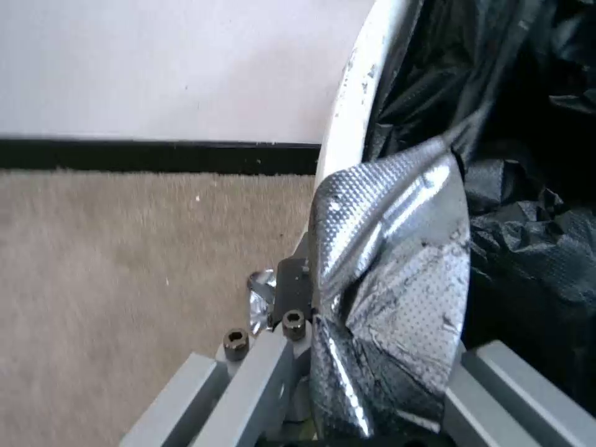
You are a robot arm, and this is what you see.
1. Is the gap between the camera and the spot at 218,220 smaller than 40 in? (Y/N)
Y
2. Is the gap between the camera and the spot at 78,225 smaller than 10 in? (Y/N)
N
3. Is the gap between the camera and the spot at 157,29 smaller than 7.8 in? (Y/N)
N
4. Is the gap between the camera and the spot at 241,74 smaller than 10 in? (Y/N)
N
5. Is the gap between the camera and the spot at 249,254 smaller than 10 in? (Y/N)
N
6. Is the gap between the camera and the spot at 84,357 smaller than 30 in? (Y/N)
Y
